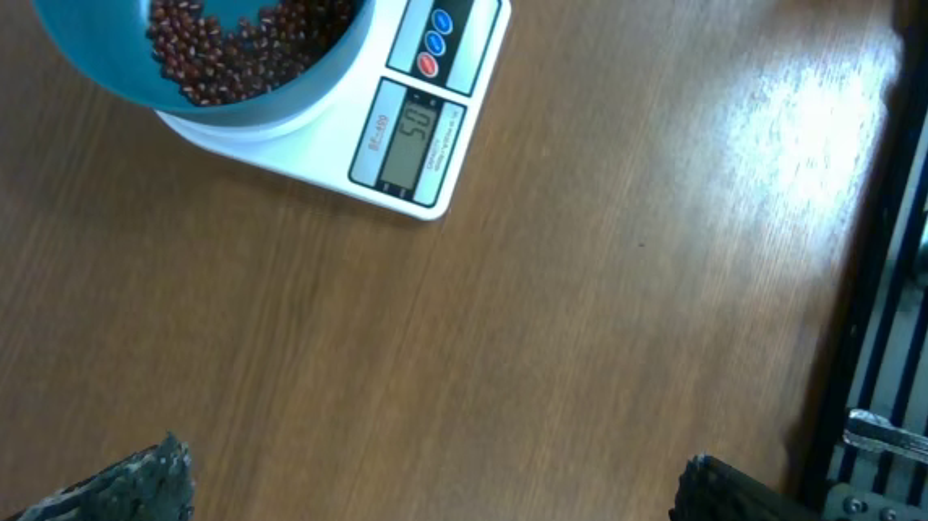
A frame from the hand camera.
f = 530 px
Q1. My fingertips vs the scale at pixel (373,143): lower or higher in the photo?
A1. Lower

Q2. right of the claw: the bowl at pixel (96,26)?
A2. No

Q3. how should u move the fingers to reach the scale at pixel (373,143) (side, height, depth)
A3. Left 4.2 cm, up 1.3 cm and forward 25.6 cm

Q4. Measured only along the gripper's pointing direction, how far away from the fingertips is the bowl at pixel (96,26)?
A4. 23.4 cm

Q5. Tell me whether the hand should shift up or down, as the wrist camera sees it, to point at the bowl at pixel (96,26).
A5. Up

